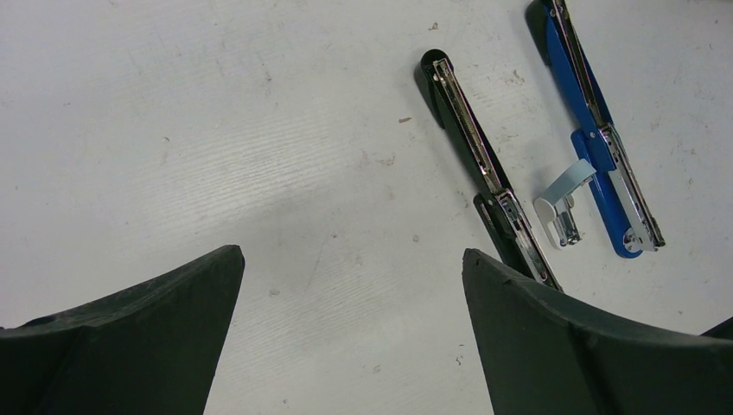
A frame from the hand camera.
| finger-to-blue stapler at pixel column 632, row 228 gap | 37.7 cm |
